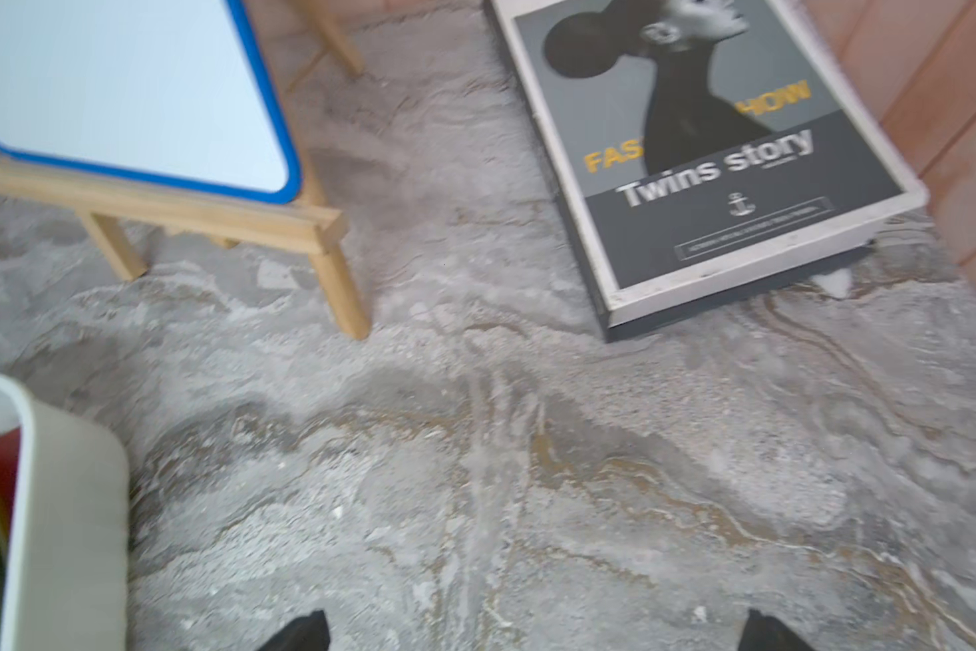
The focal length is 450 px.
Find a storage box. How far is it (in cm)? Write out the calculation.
Location: (730, 176)
Endpoints: (545, 172), (836, 68)
Apparent size = √((836 − 545)² + (172 − 68)²) = 309 px
Actual size ≈ 18.3 cm
Depth = focal length × actual size ÷ apparent size = 450 × 18.3 ÷ 309 = 26.7 cm
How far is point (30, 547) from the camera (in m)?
0.20
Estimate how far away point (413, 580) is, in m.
0.24
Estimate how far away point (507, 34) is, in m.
0.31
